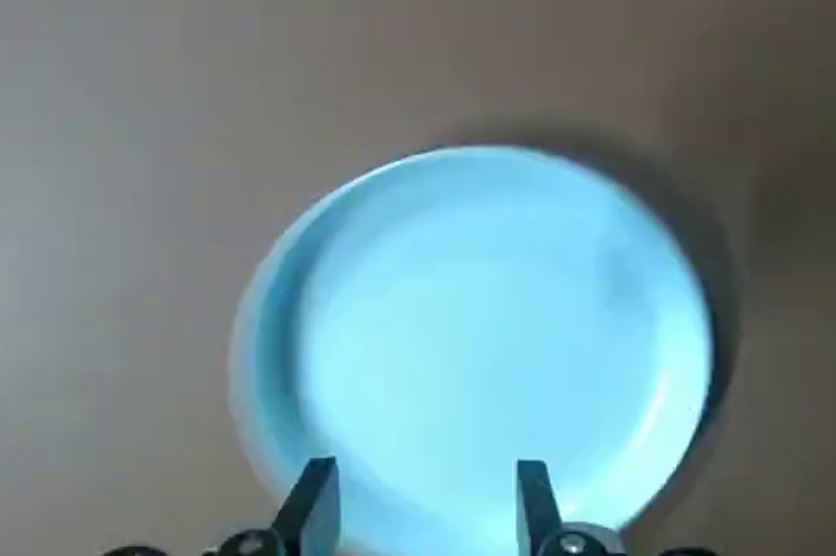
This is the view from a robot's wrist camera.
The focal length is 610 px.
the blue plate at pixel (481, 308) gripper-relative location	right: 2 cm, up: 3 cm, forward: 10 cm
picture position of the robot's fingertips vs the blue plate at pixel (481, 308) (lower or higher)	lower
